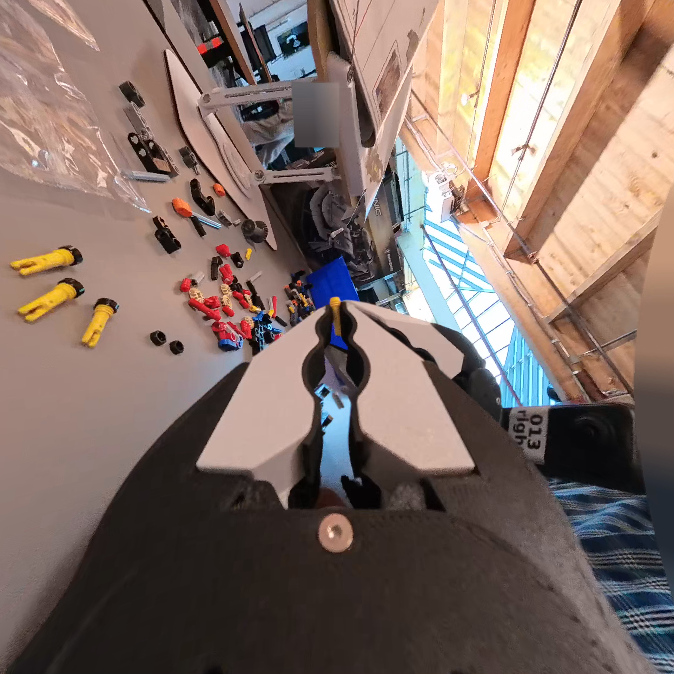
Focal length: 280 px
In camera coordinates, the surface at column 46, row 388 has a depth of 9 cm.
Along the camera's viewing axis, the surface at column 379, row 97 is 33 cm out.
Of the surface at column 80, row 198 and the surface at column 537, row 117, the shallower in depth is the surface at column 80, row 198.
